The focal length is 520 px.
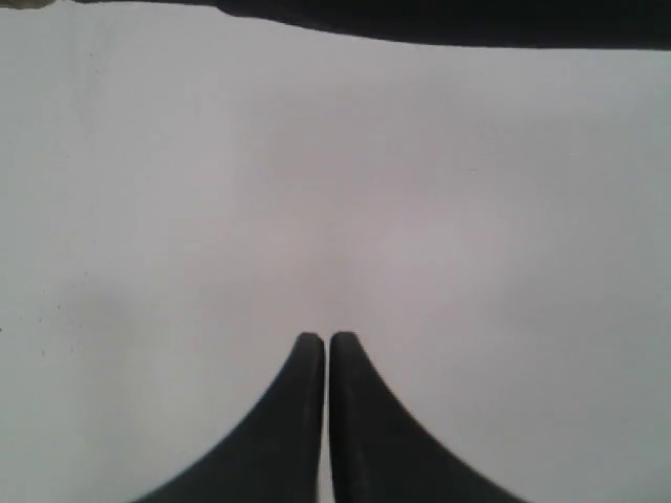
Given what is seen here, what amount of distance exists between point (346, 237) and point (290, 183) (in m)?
0.094

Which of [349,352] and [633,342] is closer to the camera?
[349,352]

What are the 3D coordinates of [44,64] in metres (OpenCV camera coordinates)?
(-0.363, -0.208, 0.655)

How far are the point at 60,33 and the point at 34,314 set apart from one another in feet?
1.162

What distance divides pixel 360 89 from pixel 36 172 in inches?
16.36

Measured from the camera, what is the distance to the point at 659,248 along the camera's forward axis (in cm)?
60.5

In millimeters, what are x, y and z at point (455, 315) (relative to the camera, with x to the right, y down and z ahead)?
(144, 102, 615)

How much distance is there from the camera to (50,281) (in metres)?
0.646

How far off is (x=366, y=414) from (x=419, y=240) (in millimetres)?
546

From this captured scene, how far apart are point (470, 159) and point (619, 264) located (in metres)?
0.210

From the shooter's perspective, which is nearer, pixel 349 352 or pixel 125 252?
pixel 349 352

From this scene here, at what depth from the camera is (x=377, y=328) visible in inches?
24.41

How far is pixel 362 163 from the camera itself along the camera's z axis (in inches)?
24.61

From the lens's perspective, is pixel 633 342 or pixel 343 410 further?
pixel 633 342

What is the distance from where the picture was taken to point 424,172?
24.45 inches

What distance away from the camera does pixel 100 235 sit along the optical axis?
2.114 ft

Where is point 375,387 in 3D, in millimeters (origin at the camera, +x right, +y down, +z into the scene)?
(7, 27, 90)

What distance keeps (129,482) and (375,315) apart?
36.2 centimetres

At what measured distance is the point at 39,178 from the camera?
2.133 ft

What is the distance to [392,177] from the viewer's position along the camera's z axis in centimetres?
62.3

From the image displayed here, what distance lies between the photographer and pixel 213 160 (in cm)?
63.9
